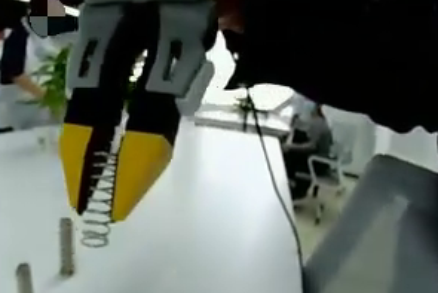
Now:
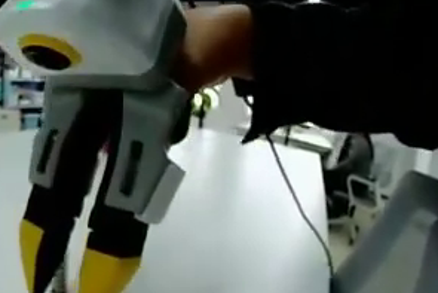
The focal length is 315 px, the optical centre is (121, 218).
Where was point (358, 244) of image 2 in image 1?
[328, 227]
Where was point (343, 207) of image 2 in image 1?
[306, 188]
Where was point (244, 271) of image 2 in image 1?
[211, 269]
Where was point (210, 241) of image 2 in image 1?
[173, 240]
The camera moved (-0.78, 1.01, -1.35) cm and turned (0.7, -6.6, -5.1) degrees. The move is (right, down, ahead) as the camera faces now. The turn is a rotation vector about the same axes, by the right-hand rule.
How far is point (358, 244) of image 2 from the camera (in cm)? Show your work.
Same point in image 1: (328, 227)
Lens distortion: too large to triangulate
Estimated depth ≈ 30.3 cm
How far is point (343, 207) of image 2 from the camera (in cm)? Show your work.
Same point in image 1: (306, 188)
Lens distortion: too large to triangulate
Estimated depth ≈ 263.6 cm
